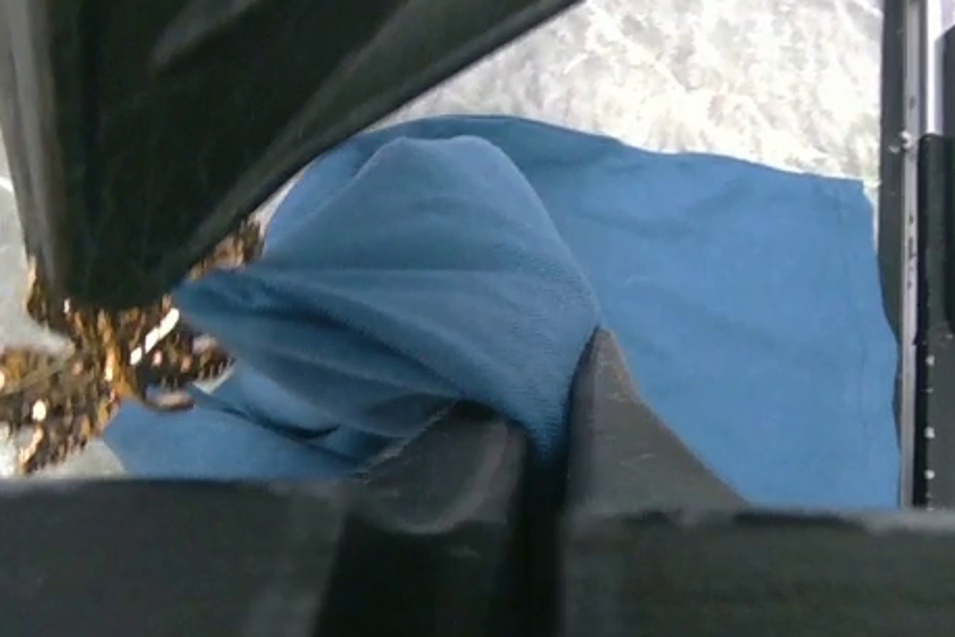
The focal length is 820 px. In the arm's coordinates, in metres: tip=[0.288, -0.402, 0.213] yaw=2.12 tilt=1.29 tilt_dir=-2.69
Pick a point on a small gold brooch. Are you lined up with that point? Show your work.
Small gold brooch: at (59, 396)
Where the gripper would land, going straight down: (429, 469)
Error right in the picture: about -0.073 m
Error up in the picture: about -0.019 m (as if seen from straight overhead; perspective puts the point's pixel above the landing spot)
Picture right, in the arm's axes = (cos(yaw), sin(yaw)) = (cos(2.12), sin(2.12)) = (-0.522, 0.853)
Picture up, in the arm's axes = (-sin(yaw), cos(yaw)) = (-0.853, -0.522)
Move = error right * picture right + error up * picture up = -0.073 * (-0.522, 0.853) + (-0.019) * (-0.853, -0.522) = (0.054, -0.052) m
Target = tip + move = (0.288, -0.402) + (0.054, -0.052) = (0.342, -0.454) m
Length of the move = sqrt(0.054^2 + (-0.052)^2) = 0.075 m
Lined up (within 0.02 m)? 0.075 >= 0.02, so no
